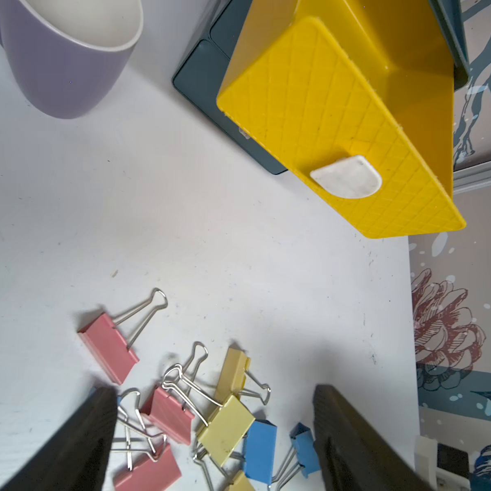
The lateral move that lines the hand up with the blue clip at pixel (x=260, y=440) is 4.7 cm right.
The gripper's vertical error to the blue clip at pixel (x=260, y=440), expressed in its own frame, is 22.7 cm down.
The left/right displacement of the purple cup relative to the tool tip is 8.5 cm left.
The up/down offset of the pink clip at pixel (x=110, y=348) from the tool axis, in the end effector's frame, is 9.0 cm down.
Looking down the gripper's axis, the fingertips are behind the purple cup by 12.8 cm.
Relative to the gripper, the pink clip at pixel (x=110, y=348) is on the left.
